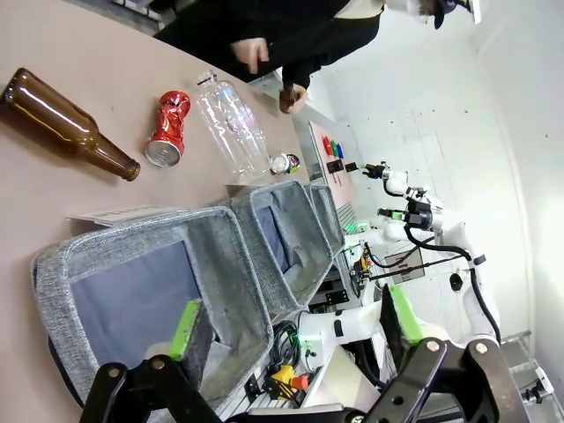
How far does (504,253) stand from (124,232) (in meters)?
3.950

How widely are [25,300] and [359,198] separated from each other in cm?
356.3

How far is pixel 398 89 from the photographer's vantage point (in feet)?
10.555

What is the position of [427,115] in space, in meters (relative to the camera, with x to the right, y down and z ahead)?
(1.621, -1.118, 3.156)

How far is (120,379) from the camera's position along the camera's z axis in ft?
0.269

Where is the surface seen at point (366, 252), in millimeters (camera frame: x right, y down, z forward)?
(694, 291, 2538)

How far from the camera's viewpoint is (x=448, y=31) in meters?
2.637

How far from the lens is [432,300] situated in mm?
3378

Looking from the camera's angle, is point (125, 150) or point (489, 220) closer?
point (125, 150)

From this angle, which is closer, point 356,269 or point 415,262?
point 356,269

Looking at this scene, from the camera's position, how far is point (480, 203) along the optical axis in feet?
10.154

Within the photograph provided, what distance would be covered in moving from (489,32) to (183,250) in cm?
333.5

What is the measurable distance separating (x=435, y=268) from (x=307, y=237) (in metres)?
3.066

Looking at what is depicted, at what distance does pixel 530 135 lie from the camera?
226.5 centimetres

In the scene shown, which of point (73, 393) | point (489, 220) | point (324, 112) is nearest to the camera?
point (73, 393)

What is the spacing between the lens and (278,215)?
792 millimetres

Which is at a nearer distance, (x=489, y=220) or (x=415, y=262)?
(x=415, y=262)

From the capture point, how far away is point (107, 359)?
27.8cm

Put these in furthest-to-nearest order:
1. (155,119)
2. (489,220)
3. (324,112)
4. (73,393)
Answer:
(489,220) > (324,112) > (155,119) > (73,393)

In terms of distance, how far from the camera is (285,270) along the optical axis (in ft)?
2.505

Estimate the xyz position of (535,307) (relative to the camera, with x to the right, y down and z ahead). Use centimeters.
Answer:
(312.2, 110.8, 291.0)

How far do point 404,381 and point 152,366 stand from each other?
79mm

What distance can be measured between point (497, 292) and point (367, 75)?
3.022 m
